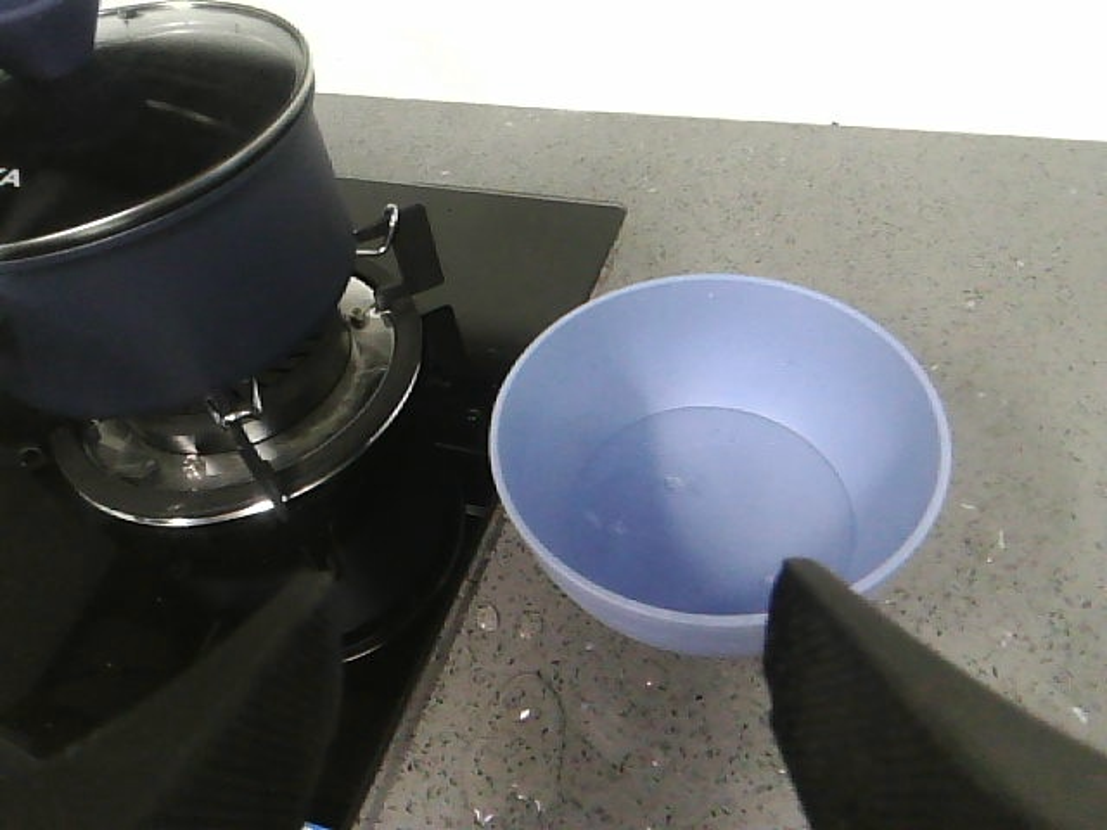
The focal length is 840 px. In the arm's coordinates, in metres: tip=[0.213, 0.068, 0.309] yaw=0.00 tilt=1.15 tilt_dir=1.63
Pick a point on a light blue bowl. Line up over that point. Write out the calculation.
Light blue bowl: at (722, 459)
Going straight down, the gripper lands: below the image
Offset right in the image ≈ 0.046 m
Offset up in the image ≈ 0.165 m
Image right, in the arm's axes = (cos(yaw), sin(yaw)) = (cos(0.00), sin(0.00)) = (1.000, 0.000)
Image up, in the arm's axes = (-sin(yaw), cos(yaw)) = (0.000, 1.000)
Move = offset right · image right + offset up · image up = 0.046 · (1.000, 0.000) + 0.165 · (0.000, 1.000) = (0.046, 0.165) m
Goal = tip + move = (0.213, 0.068) + (0.046, 0.165) = (0.259, 0.233) m
Length of the move = √(0.046² + 0.165²) = 0.171 m
Lined up before the move (within 0.02 m)? 0.171 ≥ 0.02, so no
